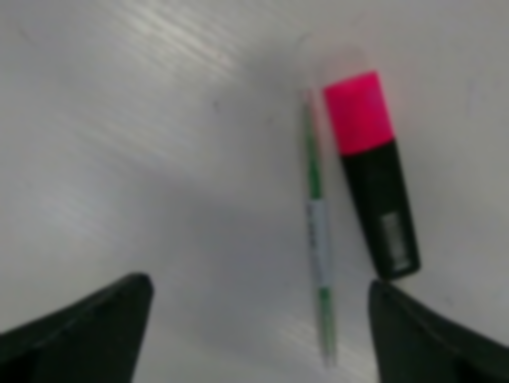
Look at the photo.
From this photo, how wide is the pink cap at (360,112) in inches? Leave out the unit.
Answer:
1.0
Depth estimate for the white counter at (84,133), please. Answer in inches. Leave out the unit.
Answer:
8.2
